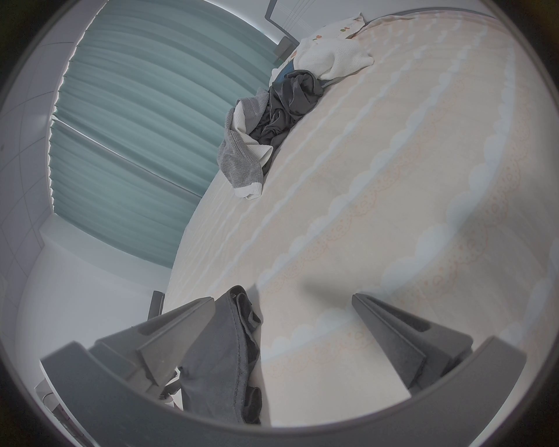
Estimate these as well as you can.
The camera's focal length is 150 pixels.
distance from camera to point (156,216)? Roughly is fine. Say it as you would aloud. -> one hundred sixty-one centimetres
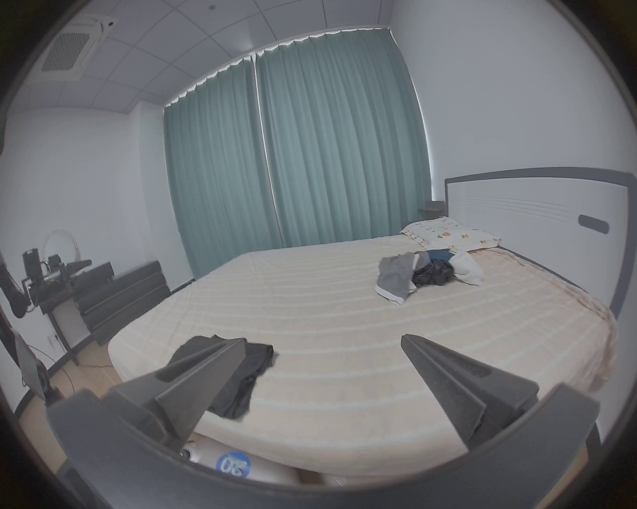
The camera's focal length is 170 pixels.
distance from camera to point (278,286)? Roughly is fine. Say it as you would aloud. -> eighty-four centimetres
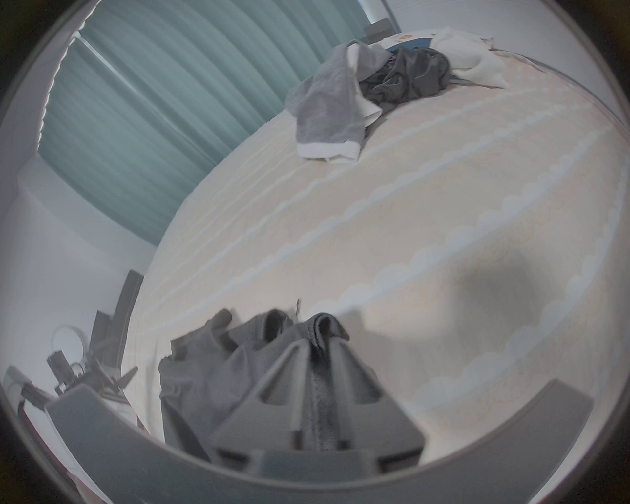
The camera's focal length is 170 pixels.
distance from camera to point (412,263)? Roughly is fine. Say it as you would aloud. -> eleven centimetres
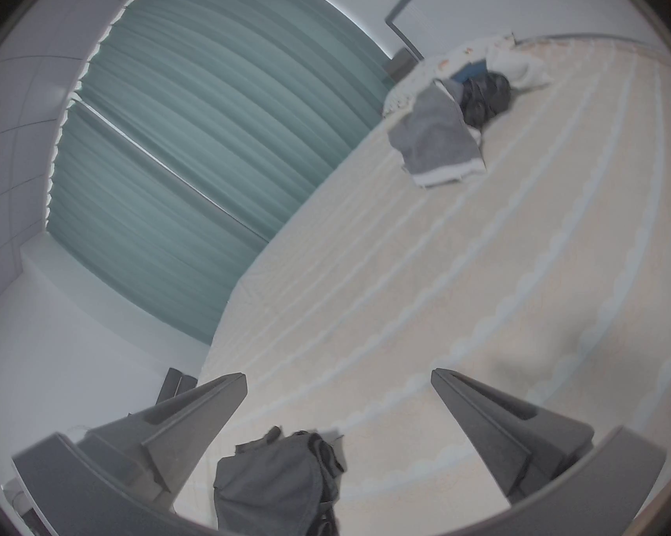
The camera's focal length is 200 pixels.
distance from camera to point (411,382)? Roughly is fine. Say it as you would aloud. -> eighteen centimetres
